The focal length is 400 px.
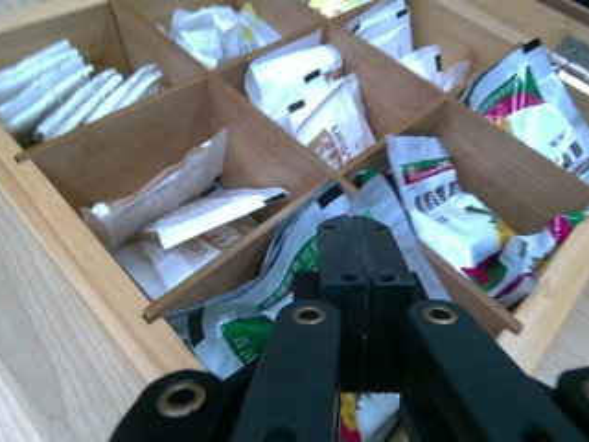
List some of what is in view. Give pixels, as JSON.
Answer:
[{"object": "green-and-white sachet", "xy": [297, 267]}]

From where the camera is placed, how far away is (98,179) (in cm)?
15.2

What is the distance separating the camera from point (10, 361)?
0.17 m

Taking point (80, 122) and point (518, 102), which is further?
point (518, 102)

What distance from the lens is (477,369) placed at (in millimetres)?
55

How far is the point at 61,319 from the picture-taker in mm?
176

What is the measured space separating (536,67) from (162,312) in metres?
0.20

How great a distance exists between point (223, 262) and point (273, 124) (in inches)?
2.27

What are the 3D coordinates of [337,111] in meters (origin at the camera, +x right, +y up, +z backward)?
(0.020, 0.049, -0.178)

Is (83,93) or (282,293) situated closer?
(282,293)

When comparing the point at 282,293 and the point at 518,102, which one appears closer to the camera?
the point at 282,293

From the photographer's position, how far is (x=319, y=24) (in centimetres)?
18.7

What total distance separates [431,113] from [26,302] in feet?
0.62

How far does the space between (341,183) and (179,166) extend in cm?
6.5

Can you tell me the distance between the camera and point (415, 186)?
141mm

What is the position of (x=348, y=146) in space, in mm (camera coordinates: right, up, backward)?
(25, 34, -180)

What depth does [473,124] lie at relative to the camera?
0.16 m

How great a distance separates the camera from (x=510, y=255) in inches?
5.01
